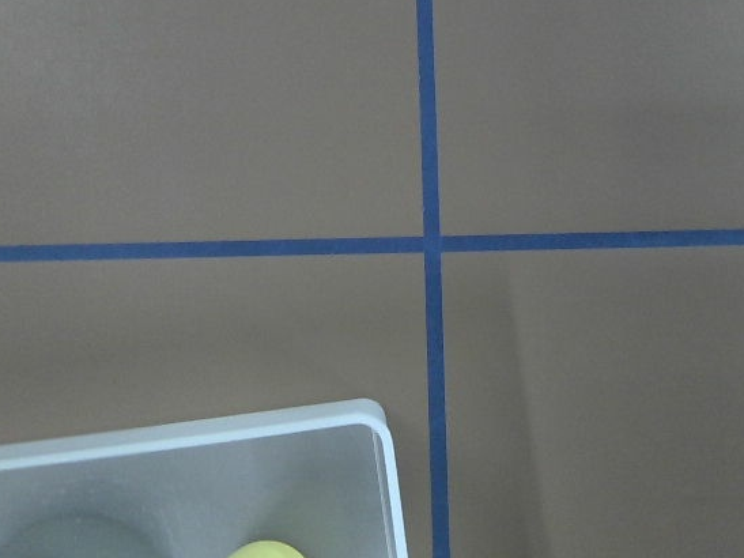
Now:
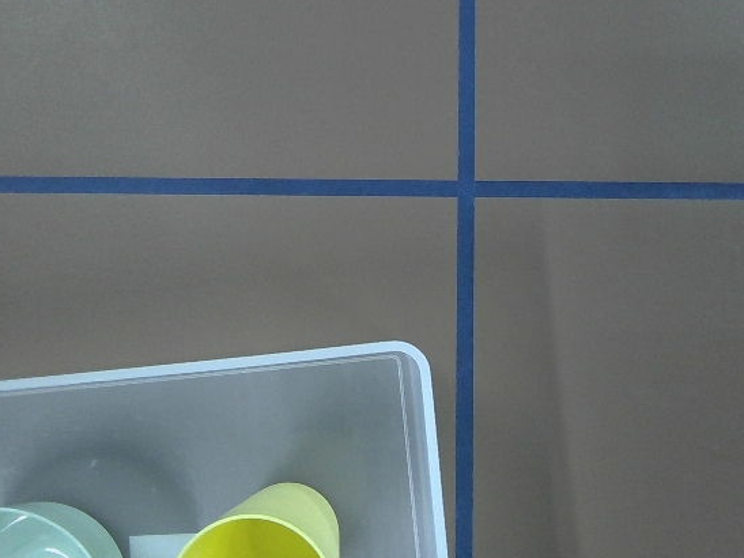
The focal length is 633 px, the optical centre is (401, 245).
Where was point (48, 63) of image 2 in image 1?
[15, 132]
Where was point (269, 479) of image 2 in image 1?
[247, 540]
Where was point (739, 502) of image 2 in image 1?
[713, 548]
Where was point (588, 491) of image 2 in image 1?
[563, 542]
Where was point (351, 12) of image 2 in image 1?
[313, 73]
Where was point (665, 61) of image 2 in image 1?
[626, 111]
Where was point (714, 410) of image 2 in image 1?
[686, 457]
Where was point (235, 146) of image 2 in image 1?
[203, 209]
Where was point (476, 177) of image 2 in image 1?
[442, 232]
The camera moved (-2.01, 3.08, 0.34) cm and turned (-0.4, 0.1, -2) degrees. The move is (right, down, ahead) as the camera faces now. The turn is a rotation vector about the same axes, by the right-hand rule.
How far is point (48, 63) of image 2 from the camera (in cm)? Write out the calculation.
Match in image 1: (15, 132)
Lens distortion: small
Without the rotation = (15, 132) rotated by (0.4, -0.1, 2) degrees = (17, 114)
Parallax in y = 114 − 63 = 51 px
Pixels from centre = 114 − 245 = -131 px
Depth = (focal length × move down − pixels from centre × move ahead) ÷ parallax = (633 × 3.08 − (-131) × 0.34) ÷ 51 = (1949.64 − (-44.54)) ÷ 51 = 1994.18 ÷ 51 = 39.1 cm
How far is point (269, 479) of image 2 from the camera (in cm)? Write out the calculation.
Match in image 1: (247, 540)
Lens distortion: small
Without the rotation = (247, 540) rotated by (0.4, -0.1, 2) degrees = (236, 529)
Parallax in y = 529 − 479 = 50 px
Pixels from centre = 529 − 245 = 284 px
Depth = (focal length × move down − pixels from centre × move ahead) ÷ parallax = (633 × 3.08 − 284 × 0.34) ÷ 50 = (1949.64 − 96.56) ÷ 50 = 1853.08 ÷ 50 = 37.1 cm
